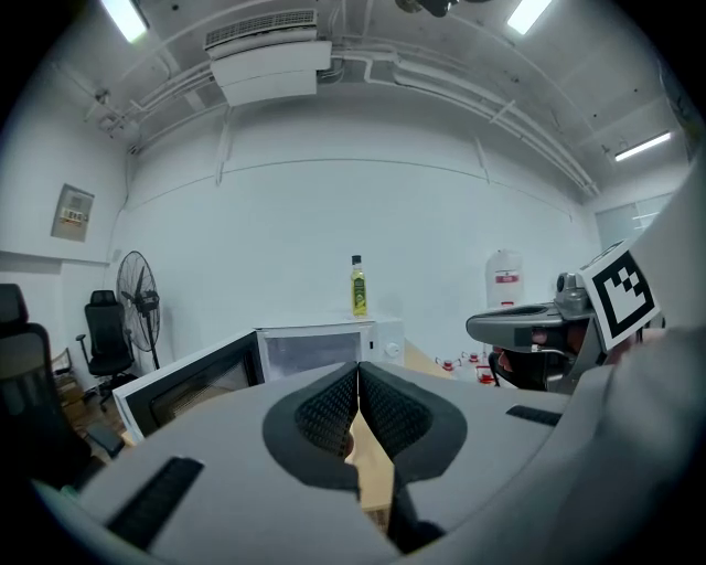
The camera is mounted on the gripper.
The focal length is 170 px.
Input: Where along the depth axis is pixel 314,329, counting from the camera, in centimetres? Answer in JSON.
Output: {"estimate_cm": 44.2}
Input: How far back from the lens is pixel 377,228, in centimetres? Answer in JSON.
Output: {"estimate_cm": 118.7}
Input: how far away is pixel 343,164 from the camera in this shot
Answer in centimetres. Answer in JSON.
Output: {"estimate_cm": 117.7}
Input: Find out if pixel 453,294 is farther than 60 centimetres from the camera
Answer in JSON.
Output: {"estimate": true}
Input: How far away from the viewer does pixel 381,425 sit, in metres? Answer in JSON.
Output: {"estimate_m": 0.076}
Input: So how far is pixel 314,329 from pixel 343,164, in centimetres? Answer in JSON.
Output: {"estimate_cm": 129.9}
